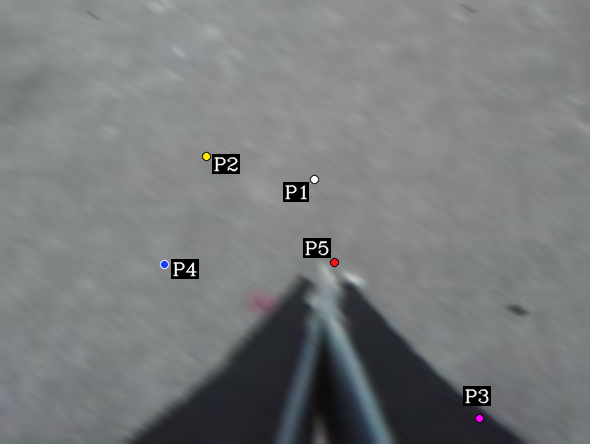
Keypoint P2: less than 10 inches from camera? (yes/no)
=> No.
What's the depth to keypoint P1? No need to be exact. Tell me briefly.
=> Approximately 14 inches.
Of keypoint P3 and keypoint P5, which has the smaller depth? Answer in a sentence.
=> That's keypoint P3.
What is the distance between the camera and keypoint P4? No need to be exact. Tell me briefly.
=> Roughly 13 inches.
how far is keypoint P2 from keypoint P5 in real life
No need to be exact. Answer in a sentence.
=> It's about 4 inches.
